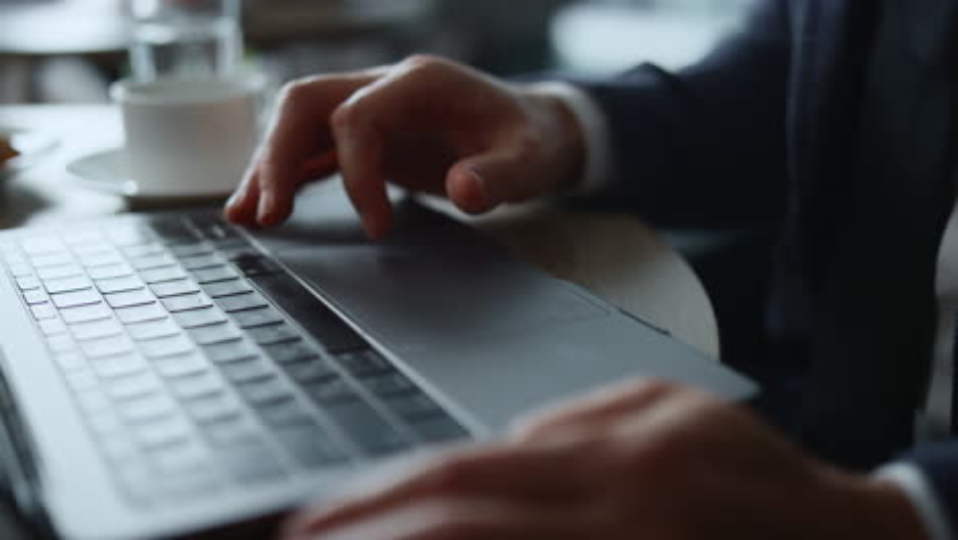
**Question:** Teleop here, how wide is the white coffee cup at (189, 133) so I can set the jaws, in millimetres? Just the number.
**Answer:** 84

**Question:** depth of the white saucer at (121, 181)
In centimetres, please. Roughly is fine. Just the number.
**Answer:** 95

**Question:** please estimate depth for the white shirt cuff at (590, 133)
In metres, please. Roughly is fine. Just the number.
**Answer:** 0.94

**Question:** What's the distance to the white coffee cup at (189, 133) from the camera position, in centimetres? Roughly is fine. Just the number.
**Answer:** 95

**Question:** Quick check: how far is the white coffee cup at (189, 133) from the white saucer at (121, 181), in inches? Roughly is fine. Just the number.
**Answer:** 2

